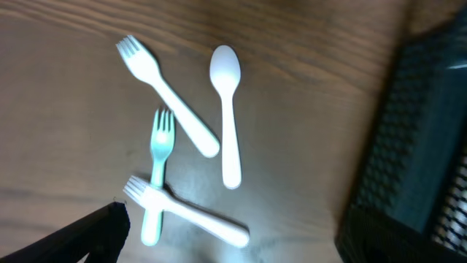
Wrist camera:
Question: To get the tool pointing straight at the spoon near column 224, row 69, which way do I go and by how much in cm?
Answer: 1.1 centimetres left; 1.9 centimetres up

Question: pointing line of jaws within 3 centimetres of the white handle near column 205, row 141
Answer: nope

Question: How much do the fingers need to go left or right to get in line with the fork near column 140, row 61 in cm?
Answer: 10.3 centimetres left

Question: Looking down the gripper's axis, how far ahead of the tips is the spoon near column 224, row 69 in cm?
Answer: 19.3 centimetres

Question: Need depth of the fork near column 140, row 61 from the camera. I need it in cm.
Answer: 25.8 centimetres

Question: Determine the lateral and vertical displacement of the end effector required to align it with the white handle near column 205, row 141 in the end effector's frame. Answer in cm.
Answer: 3.4 centimetres left; 5.8 centimetres down

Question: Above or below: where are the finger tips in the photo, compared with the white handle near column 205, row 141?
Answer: below

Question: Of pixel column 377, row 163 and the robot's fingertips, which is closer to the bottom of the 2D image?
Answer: the robot's fingertips

